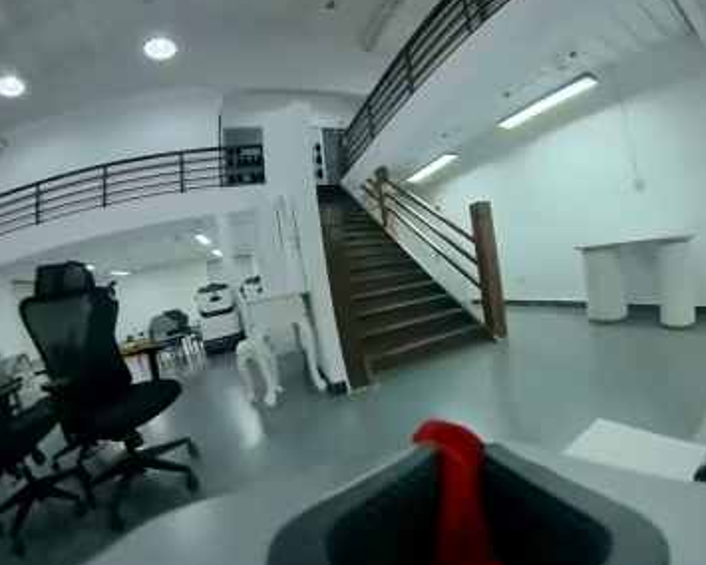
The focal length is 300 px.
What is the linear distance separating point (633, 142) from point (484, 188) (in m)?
2.253

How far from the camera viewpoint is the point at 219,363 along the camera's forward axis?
13.299 feet

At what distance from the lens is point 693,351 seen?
106.0cm

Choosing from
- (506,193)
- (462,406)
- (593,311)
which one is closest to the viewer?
(462,406)

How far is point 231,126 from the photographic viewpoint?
6.327 metres

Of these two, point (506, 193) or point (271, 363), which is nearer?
point (271, 363)

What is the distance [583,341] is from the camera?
6.108 feet

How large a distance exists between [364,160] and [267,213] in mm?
2061

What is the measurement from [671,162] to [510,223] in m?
2.190

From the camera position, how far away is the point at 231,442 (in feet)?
5.582

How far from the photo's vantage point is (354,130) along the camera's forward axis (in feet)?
18.389

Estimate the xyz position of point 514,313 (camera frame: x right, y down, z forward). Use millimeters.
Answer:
(1958, 378, 3314)

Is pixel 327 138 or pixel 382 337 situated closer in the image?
pixel 382 337

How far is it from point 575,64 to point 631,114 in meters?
0.757

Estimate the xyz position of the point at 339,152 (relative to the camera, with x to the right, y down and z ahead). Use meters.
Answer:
(-0.409, -2.882, 6.655)

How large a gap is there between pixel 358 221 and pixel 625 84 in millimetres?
3931

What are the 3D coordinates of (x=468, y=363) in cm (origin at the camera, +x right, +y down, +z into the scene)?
(85.4, 62.4, 212.0)

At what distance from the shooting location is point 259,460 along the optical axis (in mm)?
1446

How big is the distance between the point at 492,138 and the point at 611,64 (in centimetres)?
193.1

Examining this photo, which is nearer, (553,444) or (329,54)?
(553,444)

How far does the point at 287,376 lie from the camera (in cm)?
279.7

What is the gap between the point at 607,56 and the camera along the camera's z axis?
1809 mm

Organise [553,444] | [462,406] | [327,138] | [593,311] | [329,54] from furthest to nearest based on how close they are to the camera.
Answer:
[327,138] → [329,54] → [593,311] → [462,406] → [553,444]
